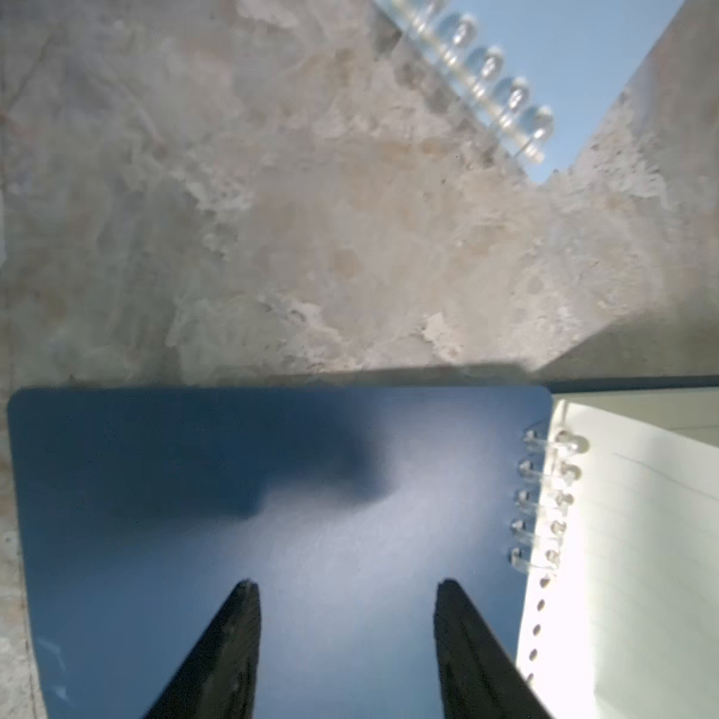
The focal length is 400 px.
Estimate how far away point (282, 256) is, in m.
0.108
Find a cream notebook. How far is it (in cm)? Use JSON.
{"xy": [710, 562], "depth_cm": 12.1}
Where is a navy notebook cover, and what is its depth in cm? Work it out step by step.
Location: (335, 495)
Opposite edges: (23, 554), (507, 552)
Size in pixels = √((507 − 23)² + (554 − 552)²) = 484 px
Actual size ≈ 14.8 cm
Depth = focal length × actual size / size in pixels = 400 × 14.8 / 484 = 12.2 cm
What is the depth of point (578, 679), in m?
0.155
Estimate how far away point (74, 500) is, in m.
0.110
